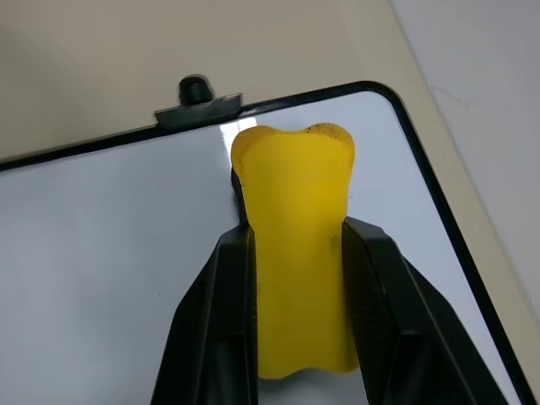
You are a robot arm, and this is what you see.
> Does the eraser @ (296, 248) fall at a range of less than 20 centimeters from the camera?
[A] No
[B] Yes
B
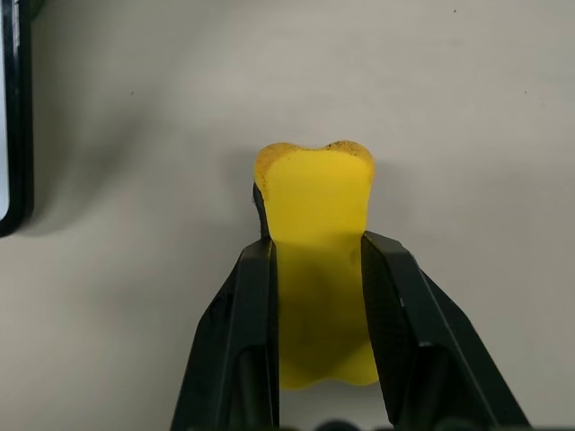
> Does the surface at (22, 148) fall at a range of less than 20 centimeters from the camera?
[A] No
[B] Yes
B
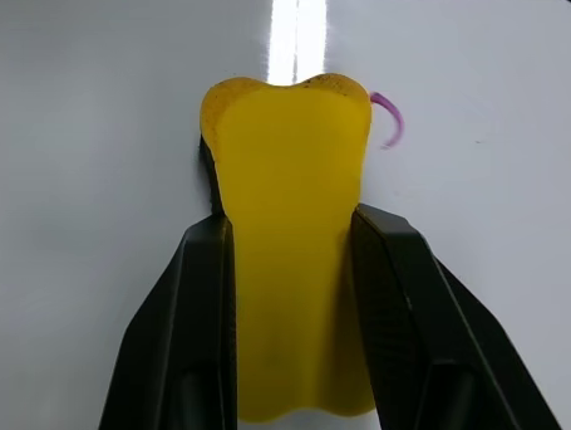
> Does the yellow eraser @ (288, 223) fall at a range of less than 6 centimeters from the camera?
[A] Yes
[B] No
B
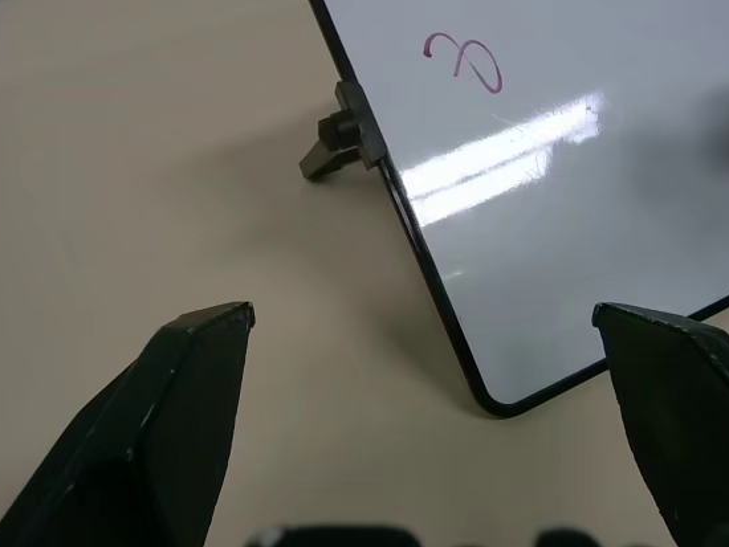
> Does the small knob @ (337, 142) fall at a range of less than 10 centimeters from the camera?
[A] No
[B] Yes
A
